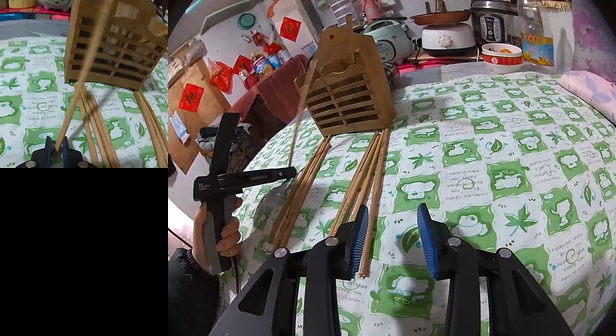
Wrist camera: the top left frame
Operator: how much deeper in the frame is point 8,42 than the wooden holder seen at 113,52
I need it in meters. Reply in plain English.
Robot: About 0.074 m further away.
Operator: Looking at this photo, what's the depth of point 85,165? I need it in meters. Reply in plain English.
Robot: Looks like 0.069 m.
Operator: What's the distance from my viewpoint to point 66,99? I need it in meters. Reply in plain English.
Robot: Around 0.159 m.
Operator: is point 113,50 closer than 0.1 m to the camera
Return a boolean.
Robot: False
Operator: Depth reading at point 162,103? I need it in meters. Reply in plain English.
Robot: About 0.228 m from the camera.
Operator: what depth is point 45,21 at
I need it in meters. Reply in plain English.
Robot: Close to 0.407 m.
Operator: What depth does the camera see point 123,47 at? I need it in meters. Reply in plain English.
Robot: The camera is 0.155 m from point 123,47.
